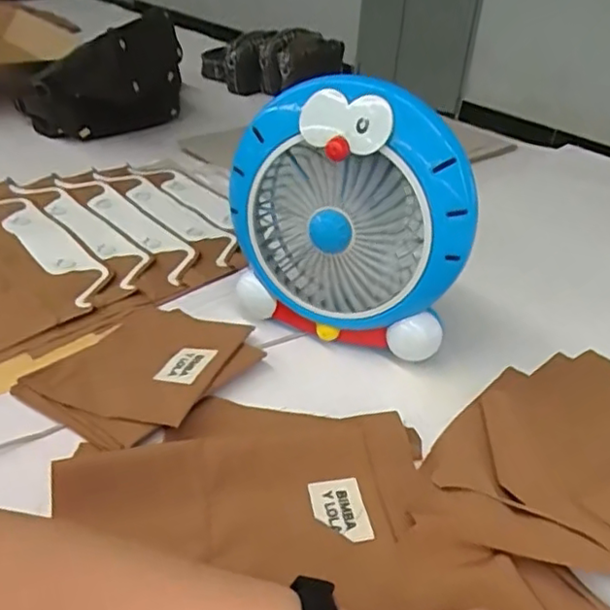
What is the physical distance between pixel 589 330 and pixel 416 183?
36.3cm

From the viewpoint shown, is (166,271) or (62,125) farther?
(62,125)

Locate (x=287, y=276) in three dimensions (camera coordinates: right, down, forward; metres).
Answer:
(-0.020, -0.031, 0.700)

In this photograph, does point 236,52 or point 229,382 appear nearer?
point 229,382

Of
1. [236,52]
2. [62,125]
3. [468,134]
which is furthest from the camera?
[236,52]

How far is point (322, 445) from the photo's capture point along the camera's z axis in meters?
0.544

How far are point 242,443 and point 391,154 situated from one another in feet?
0.944

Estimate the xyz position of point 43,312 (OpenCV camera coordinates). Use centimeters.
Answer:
(-29.0, 0.8, 71.1)

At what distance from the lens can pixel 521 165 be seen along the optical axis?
1.365 metres

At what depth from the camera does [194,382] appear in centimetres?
60.0

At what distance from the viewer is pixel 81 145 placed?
1.172 meters

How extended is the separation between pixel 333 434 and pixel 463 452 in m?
0.116

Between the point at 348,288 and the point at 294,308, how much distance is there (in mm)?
72

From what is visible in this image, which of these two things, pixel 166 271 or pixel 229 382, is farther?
pixel 166 271

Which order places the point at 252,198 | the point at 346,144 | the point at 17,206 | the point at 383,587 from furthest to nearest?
the point at 17,206 > the point at 252,198 > the point at 346,144 > the point at 383,587

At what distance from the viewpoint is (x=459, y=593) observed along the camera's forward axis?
1.517 ft

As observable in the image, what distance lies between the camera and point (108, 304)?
0.757m

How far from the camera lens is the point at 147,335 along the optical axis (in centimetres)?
66.9

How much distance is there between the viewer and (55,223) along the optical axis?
89.6cm

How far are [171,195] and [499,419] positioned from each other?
67.8 cm

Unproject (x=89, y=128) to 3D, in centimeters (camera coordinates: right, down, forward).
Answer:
(-37.8, -31.0, 112.7)

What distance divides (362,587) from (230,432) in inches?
6.42

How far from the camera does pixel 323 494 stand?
515 millimetres
